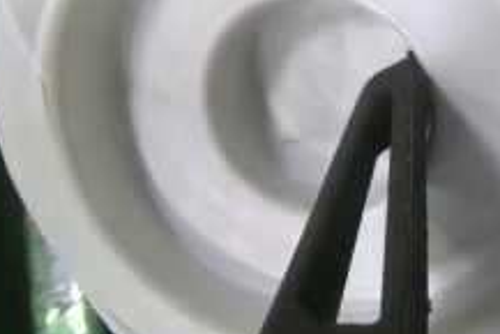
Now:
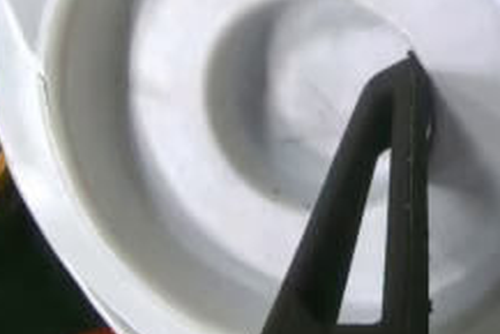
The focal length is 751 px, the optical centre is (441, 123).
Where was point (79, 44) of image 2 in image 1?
moved
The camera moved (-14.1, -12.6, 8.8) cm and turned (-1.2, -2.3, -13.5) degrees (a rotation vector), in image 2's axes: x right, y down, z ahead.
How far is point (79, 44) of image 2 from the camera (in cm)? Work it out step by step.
Match in image 1: it moved, so can't triangulate
Estimated depth ~ 13.2 cm
